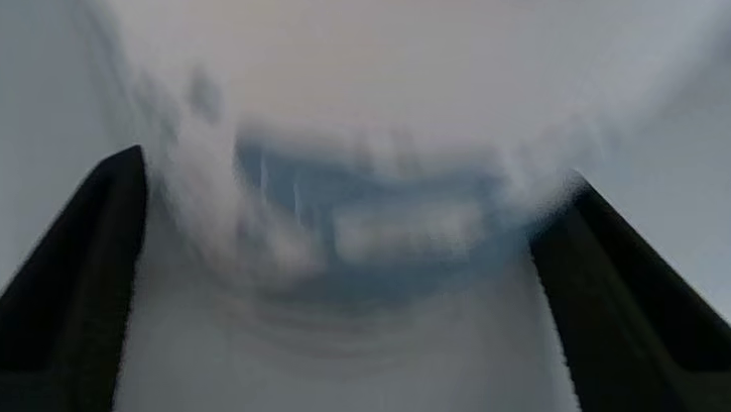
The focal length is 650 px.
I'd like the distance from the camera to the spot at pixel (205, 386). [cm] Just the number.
10.8

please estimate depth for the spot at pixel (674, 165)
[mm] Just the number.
145

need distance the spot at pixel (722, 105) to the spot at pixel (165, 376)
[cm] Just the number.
13.1

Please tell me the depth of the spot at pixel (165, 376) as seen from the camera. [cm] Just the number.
10.8

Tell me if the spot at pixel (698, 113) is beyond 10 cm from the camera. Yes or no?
yes

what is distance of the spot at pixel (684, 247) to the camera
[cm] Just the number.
13.6

